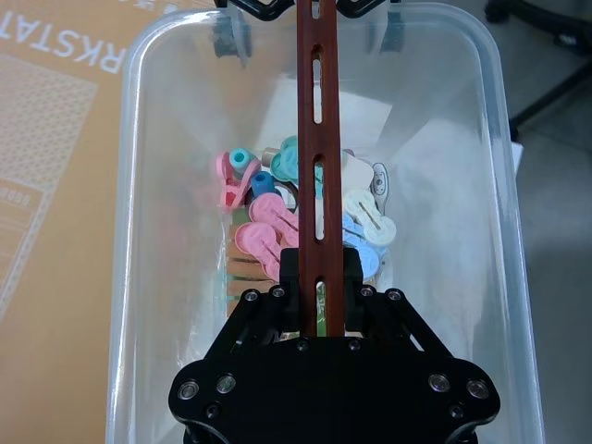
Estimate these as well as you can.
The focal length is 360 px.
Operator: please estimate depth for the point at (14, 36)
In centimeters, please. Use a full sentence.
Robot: The z-distance from the camera to the point at (14, 36) is 48.2 centimeters.
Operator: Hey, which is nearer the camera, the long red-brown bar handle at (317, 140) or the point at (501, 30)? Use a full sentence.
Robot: Out of the long red-brown bar handle at (317, 140) and the point at (501, 30), closest to the camera is the long red-brown bar handle at (317, 140).
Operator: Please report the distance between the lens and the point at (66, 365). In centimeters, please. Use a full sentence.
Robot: In camera coordinates, the point at (66, 365) has a depth of 44.4 centimeters.
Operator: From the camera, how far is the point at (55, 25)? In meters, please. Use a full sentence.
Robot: Relative to the camera, the point at (55, 25) sits at a depth of 0.484 meters.
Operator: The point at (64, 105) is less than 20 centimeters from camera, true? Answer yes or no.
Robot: No
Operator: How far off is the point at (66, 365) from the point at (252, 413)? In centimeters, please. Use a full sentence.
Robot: A straight line from the point at (252, 413) to the point at (66, 365) would be 45.3 centimeters long.
